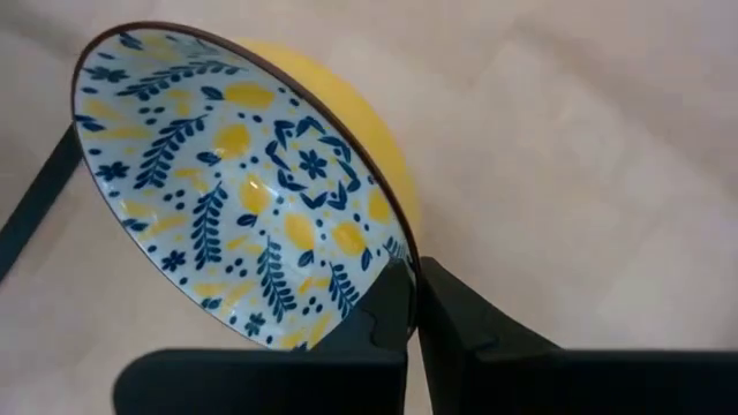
**Question:** Which object, the spot at pixel column 488, row 140 or the spot at pixel column 439, row 379, has more distance to the camera?
**Answer:** spot at pixel column 488, row 140

**Question:** I want to know how far the spot at pixel column 488, row 140 is from the spot at pixel column 697, row 194. Measure in m.
**Answer:** 0.081

**Question:** If you stretched a string from the spot at pixel column 528, row 238 straight to the spot at pixel column 682, row 327, how long would it be in m?
**Answer:** 0.067

**Question:** How long would a straight line from the spot at pixel column 439, row 379 to the spot at pixel column 718, row 340 be in m?
**Answer:** 0.138

**Question:** Tell me how far into the scene the spot at pixel column 718, row 340 sits, measured from the camera. Measure in m.
**Answer:** 0.142

**Question:** what depth is the spot at pixel column 584, row 152 at
Measure in m.
**Answer:** 0.149

**Question:** How far does the spot at pixel column 528, row 238 lie from the point of view of this shot in m?
**Answer:** 0.155

**Question:** Can you tell how far the spot at pixel column 697, row 194 is from the camera in m?
**Answer:** 0.141

